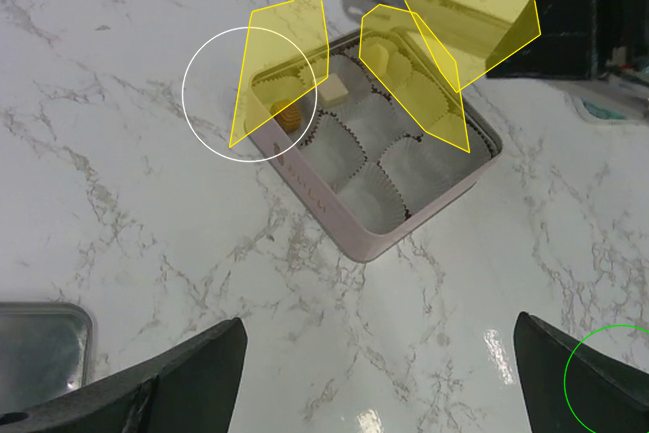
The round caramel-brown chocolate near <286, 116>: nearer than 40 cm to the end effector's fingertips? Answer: yes
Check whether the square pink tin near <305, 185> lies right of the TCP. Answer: no
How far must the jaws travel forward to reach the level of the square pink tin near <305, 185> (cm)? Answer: 23.5 cm
